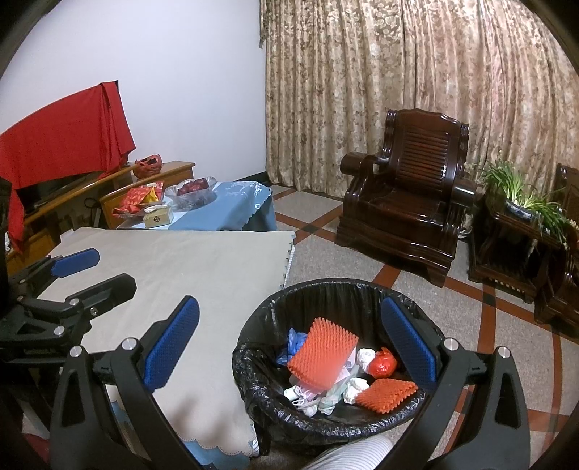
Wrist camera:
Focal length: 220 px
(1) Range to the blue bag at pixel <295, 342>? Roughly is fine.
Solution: around 41 cm
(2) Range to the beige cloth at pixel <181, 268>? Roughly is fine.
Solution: around 56 cm
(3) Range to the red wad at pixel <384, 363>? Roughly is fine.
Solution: around 34 cm
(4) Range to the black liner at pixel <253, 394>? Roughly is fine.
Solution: around 24 cm
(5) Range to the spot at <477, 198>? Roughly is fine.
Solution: around 123 cm
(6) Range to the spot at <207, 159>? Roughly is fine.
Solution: around 210 cm
